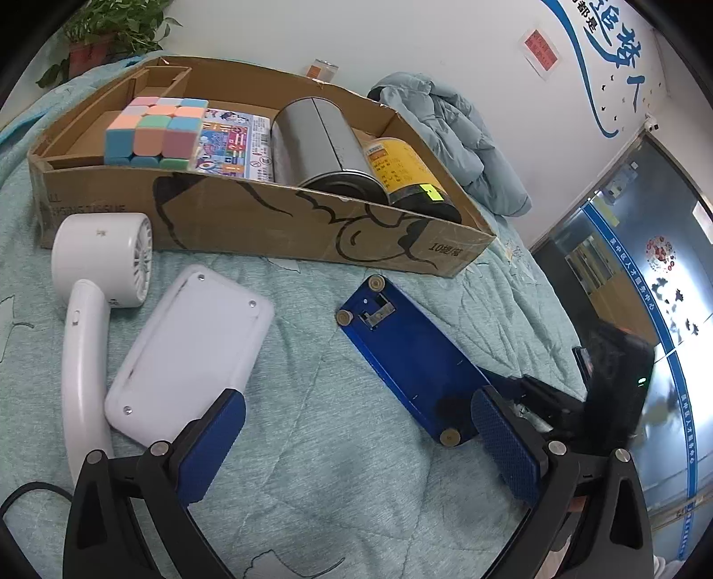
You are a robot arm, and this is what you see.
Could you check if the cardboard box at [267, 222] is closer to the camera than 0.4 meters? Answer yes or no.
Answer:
Yes
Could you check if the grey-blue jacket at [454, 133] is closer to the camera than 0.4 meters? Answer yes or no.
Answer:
No
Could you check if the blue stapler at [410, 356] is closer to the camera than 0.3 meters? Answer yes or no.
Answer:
Yes
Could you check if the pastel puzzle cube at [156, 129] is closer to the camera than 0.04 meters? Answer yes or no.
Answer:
No
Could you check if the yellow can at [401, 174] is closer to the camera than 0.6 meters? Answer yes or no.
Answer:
Yes
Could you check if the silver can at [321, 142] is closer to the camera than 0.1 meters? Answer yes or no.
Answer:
No
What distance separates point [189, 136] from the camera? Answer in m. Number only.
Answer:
0.118
